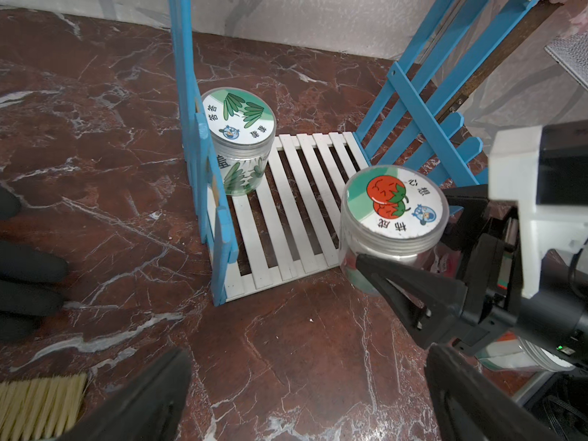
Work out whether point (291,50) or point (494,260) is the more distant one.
point (291,50)
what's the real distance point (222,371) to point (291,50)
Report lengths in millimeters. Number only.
579
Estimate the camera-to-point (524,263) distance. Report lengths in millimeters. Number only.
138
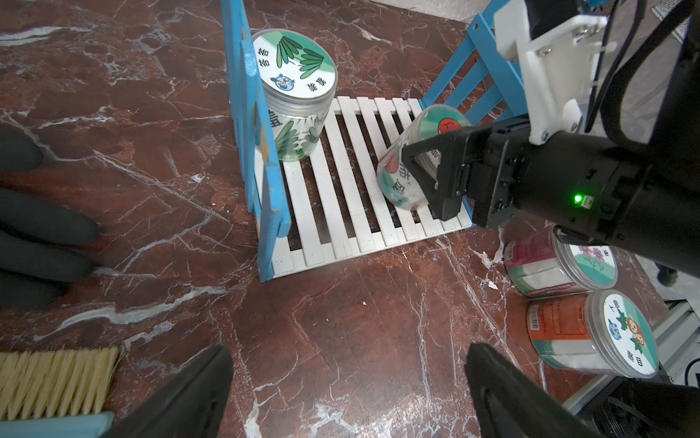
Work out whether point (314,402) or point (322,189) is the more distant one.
point (322,189)
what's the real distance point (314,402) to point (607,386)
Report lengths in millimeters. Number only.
405
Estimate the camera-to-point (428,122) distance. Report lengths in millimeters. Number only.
242
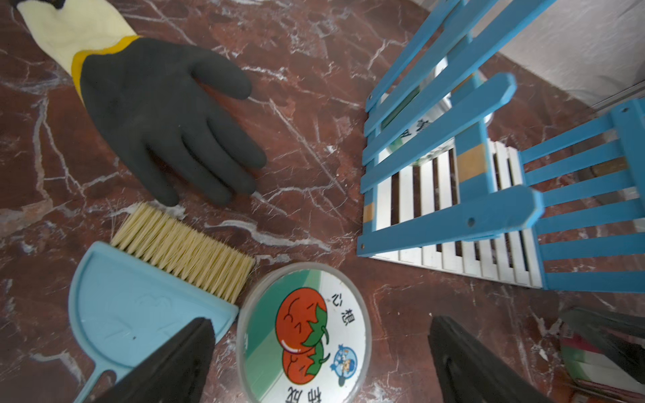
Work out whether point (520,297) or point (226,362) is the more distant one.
point (520,297)
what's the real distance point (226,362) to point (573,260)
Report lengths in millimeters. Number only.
556
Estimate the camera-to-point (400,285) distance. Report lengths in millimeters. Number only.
262
